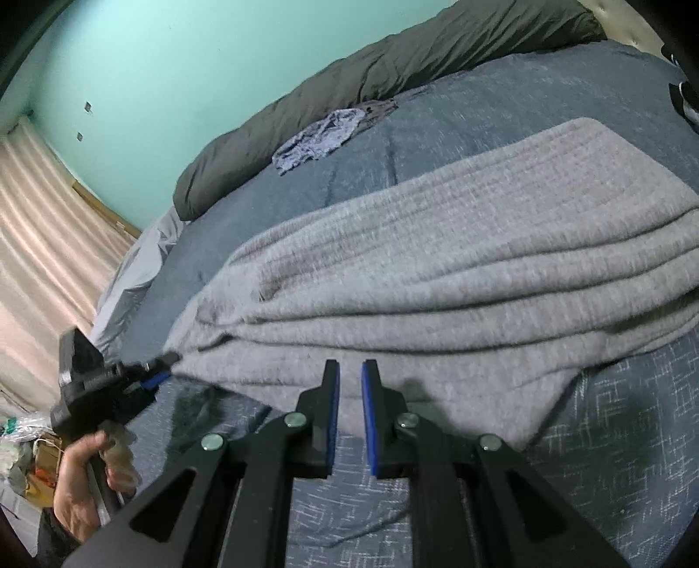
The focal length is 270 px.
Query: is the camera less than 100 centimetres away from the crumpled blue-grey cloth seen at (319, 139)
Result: yes
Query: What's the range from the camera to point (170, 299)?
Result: Roughly 59.9 centimetres from the viewpoint.
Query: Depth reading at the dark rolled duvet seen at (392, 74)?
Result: 53.8 centimetres.
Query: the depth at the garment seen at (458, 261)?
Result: About 13.8 centimetres.
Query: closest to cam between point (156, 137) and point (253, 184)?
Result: Point (253, 184) is closest.
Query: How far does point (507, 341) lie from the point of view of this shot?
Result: Depth: 11.1 centimetres.
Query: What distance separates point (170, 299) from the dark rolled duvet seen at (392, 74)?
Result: roughly 85.9 centimetres
